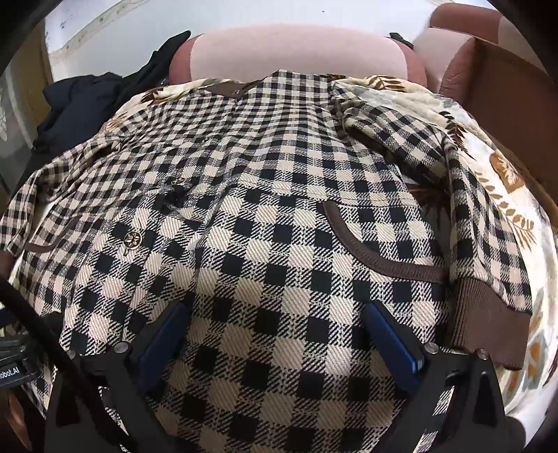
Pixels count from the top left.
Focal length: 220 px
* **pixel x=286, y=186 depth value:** 0.168 m.
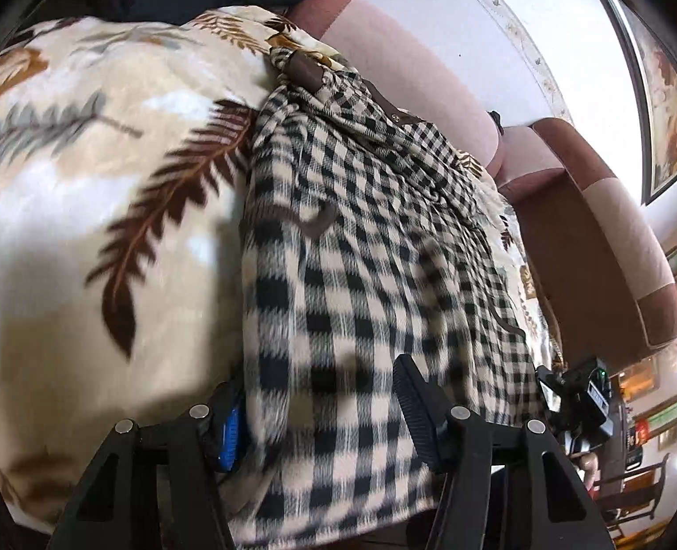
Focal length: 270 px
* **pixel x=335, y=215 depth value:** 0.191 m.
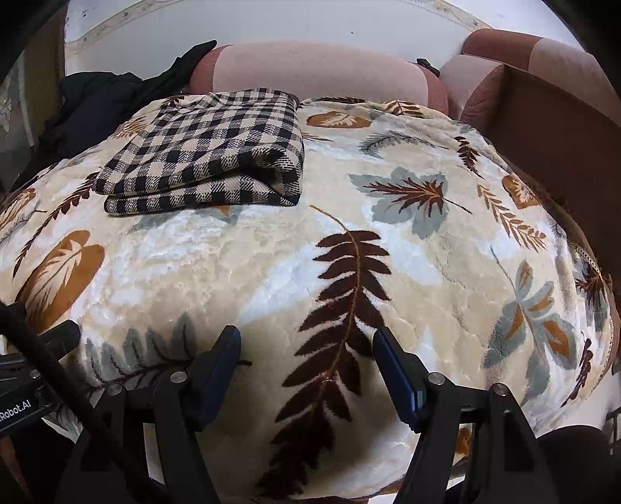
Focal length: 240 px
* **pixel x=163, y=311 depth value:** 0.148 m.
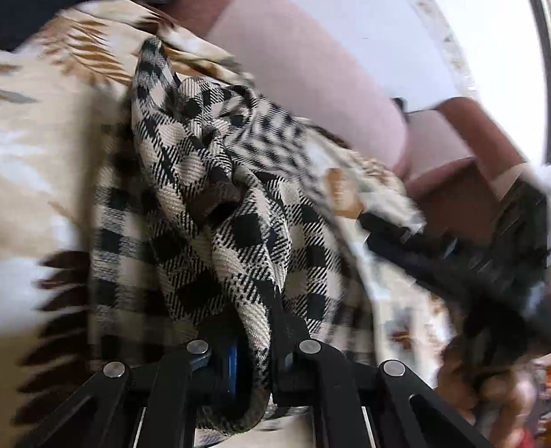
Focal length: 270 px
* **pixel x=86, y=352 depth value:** 0.107 m.
